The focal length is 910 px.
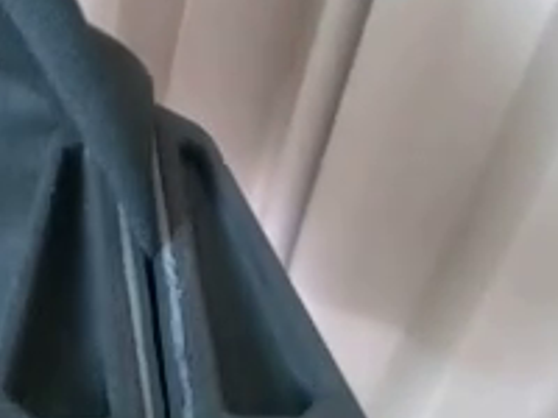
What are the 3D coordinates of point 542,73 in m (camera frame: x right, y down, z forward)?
(0.197, -0.106, 0.757)

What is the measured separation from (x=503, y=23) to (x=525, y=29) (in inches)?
0.68

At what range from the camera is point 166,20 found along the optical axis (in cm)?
108.4

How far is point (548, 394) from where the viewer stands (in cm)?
95.1

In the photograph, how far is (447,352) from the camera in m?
0.942

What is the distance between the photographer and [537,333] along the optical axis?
0.889 meters

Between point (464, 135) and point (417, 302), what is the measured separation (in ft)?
0.794

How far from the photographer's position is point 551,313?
0.867 metres

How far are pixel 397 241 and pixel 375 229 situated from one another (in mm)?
26

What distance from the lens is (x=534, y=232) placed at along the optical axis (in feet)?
2.603

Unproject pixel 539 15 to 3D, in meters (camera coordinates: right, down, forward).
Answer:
(0.196, -0.152, 0.759)

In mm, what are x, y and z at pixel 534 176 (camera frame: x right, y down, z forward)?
(191, -26, 761)

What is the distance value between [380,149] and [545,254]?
17.1cm

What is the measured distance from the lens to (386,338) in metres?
1.096

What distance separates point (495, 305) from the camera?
0.865m

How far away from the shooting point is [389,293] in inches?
40.89
